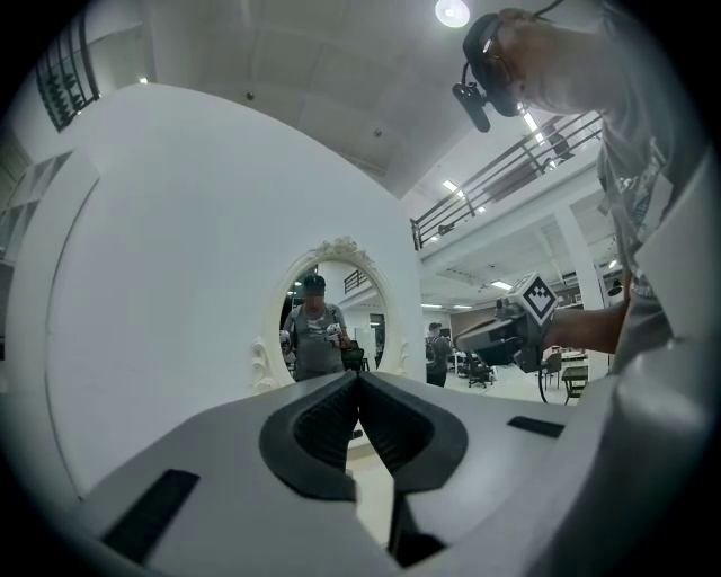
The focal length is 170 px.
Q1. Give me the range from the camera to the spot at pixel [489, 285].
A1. 4.11 m.

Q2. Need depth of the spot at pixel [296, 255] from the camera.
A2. 0.62 m.

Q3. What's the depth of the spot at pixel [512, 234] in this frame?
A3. 1.98 m.

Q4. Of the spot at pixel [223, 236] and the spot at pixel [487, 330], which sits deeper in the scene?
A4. The spot at pixel [223, 236].

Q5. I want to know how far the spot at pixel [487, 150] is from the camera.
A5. 2.70 m.

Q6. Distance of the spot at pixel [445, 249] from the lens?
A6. 2.83 m.

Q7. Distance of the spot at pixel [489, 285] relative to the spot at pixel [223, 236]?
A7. 5.52 m.

